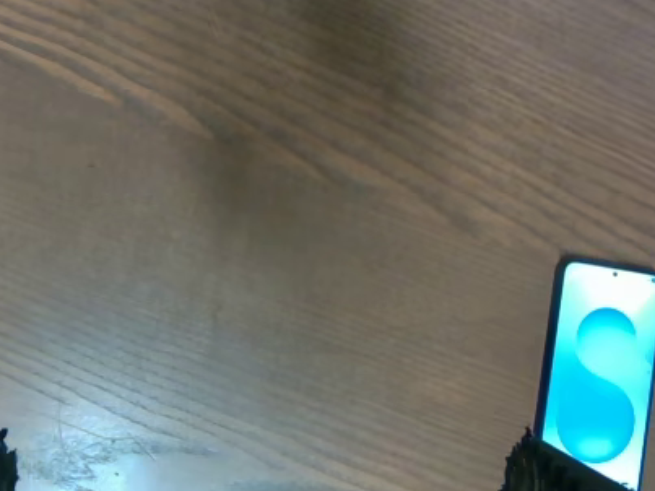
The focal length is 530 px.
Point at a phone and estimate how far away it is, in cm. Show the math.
Pixel: (608, 295)
Edges: (544, 366), (653, 380)
Size in pixels = √((653 - 544)² + (380 - 366)²) = 110 px
True size ≈ 7.5 cm
Depth = focal length · true size / size in pixels = 530 · 7.5 / 110 = 36.1 cm
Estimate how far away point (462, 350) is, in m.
0.342
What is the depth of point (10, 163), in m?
0.312
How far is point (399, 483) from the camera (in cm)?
33.5
